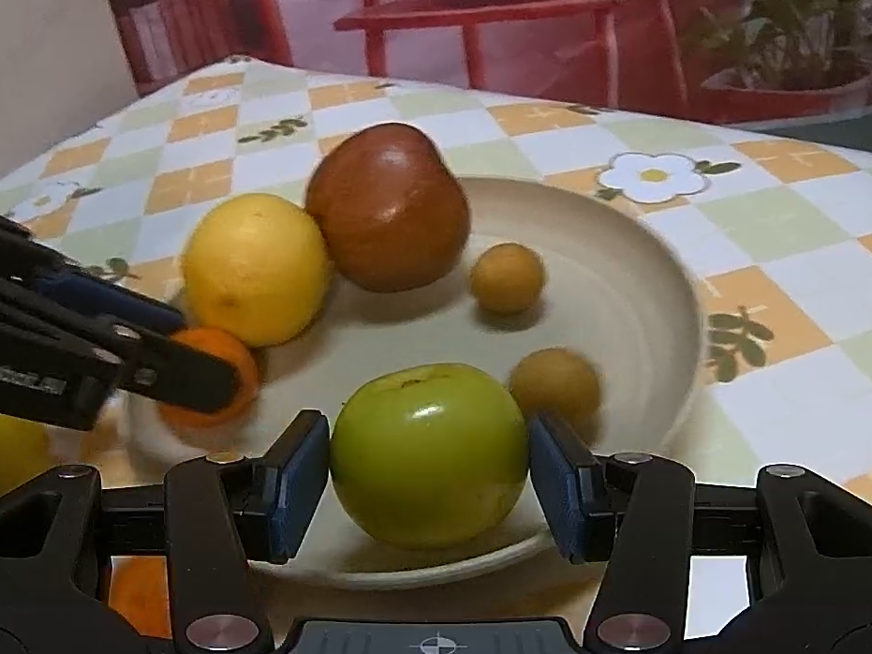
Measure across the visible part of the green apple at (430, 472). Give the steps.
True span ~ 3.9 cm
Endpoints: (422, 365), (437, 550)
Span in pixels = sqrt((437 - 422)**2 + (550 - 365)**2) = 186 px
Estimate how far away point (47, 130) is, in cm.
111.7
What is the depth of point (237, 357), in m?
0.226
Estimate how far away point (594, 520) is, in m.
0.092
